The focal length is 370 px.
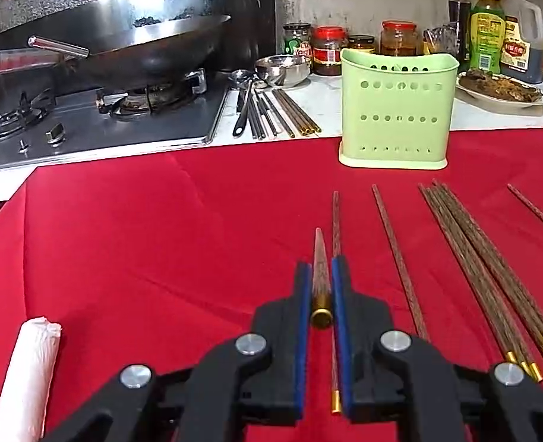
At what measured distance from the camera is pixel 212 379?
74 mm

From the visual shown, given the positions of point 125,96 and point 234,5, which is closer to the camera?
point 125,96

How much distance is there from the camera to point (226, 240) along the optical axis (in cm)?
35.6

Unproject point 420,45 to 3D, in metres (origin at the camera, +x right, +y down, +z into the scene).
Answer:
(0.379, -0.450, 0.810)

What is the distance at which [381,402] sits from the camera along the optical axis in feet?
0.221

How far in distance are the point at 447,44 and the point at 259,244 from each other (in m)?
0.759

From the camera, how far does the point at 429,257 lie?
0.310 metres

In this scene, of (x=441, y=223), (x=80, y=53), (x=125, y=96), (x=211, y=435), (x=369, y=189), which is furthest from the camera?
(x=125, y=96)

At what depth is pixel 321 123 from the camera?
583 millimetres

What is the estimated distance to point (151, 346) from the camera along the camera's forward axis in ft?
0.861

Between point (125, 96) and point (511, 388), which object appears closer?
point (511, 388)

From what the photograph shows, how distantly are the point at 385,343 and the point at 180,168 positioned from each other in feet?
1.447

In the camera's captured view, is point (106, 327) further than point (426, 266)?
No

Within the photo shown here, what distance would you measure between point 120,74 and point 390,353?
636 mm

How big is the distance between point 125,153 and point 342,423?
0.489 metres

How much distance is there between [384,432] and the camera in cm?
19.2

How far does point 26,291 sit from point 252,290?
0.237m

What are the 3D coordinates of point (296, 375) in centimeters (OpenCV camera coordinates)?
(0.5, 3.5, 7.8)

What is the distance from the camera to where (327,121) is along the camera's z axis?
58.7cm

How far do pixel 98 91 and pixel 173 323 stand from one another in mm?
566

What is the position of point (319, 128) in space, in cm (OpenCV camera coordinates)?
(7.5, -14.5, 56.0)

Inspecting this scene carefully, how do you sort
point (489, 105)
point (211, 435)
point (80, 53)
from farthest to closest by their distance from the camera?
point (489, 105) → point (80, 53) → point (211, 435)

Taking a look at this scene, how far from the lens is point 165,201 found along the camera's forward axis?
422mm
